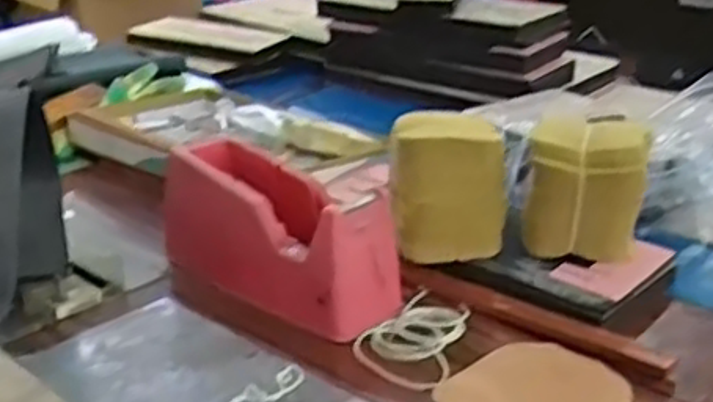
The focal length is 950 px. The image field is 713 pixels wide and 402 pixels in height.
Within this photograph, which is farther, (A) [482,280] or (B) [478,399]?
(A) [482,280]

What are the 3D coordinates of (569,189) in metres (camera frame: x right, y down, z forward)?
(0.152, -0.008, 0.682)

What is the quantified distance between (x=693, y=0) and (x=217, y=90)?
130.4 centimetres

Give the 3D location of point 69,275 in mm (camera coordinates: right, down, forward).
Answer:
(-209, 54, 697)

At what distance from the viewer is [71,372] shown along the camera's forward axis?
0.602 m

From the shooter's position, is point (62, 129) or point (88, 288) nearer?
point (88, 288)

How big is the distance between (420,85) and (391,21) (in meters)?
0.085

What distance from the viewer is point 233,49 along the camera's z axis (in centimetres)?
123.2

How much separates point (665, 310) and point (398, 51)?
51.2 centimetres

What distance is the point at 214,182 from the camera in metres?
0.687

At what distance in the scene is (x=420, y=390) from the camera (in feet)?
1.967

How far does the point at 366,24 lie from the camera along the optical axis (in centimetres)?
114.3

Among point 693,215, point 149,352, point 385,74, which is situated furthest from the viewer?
point 385,74

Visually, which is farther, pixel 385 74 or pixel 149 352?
pixel 385 74

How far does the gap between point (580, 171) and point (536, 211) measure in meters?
0.049

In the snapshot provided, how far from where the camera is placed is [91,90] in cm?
104.5

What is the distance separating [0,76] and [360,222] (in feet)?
1.918

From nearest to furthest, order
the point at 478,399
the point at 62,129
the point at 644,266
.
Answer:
the point at 478,399 < the point at 644,266 < the point at 62,129

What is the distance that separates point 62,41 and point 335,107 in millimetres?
356

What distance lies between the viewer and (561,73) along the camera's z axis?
1.122 metres

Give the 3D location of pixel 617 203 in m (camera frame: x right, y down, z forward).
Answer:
(0.185, 0.002, 0.677)

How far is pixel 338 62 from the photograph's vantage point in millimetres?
1213

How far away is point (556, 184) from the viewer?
686 millimetres
